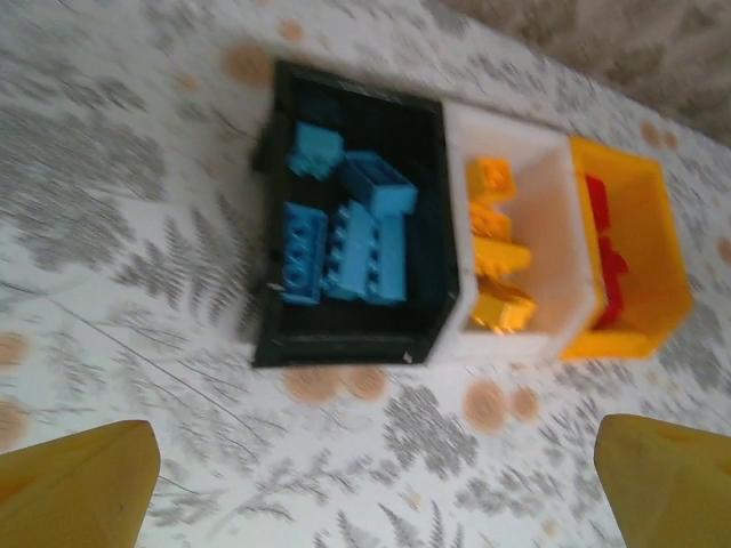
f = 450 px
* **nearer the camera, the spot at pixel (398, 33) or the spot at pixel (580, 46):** The spot at pixel (398, 33)
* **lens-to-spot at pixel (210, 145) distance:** 316 mm
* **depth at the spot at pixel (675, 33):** 493 mm
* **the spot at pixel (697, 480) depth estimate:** 66 mm
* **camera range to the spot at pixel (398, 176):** 320 mm
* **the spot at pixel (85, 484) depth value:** 72 mm
